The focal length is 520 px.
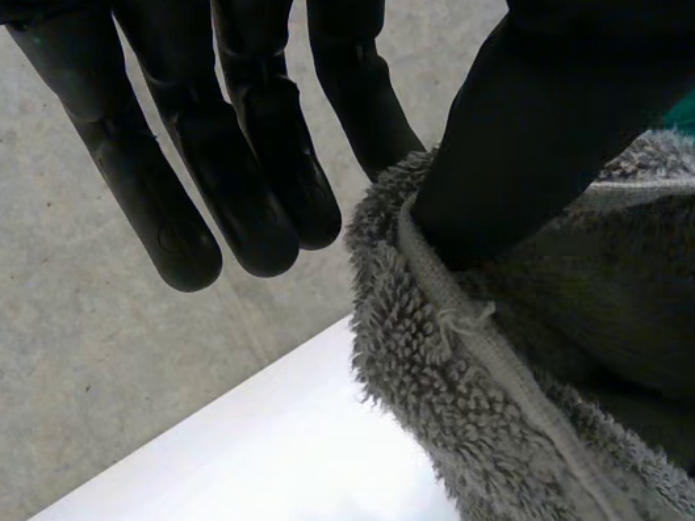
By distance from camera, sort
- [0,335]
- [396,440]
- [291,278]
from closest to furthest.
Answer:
1. [396,440]
2. [0,335]
3. [291,278]

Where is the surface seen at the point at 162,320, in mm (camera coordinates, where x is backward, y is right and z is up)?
(-657, -240, -79)

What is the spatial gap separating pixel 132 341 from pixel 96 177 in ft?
0.687

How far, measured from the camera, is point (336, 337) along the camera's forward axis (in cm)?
68.2

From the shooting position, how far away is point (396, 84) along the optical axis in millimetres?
813

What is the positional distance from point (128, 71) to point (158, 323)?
1.058 ft

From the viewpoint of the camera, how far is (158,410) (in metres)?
0.651

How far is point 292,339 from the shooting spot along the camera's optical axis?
732 mm

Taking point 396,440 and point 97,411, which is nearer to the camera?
point 396,440

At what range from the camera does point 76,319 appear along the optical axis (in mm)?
613

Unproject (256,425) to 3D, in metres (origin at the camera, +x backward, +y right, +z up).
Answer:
(-0.527, -0.095, -0.173)

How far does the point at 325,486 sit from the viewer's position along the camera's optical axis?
0.369 meters

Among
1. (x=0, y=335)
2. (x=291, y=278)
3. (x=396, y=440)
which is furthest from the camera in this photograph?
(x=291, y=278)

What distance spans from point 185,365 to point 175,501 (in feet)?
0.787

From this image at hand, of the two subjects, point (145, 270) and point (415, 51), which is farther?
point (415, 51)

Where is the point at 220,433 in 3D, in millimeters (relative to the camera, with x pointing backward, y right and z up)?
(-555, -141, -191)

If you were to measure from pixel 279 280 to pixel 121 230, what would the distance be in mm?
217

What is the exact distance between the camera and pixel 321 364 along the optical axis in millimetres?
613

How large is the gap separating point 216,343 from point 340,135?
1.149 feet

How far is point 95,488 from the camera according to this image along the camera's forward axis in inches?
22.63

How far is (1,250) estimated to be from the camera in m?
0.581

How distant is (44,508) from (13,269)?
0.290 metres

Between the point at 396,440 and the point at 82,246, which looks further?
the point at 82,246
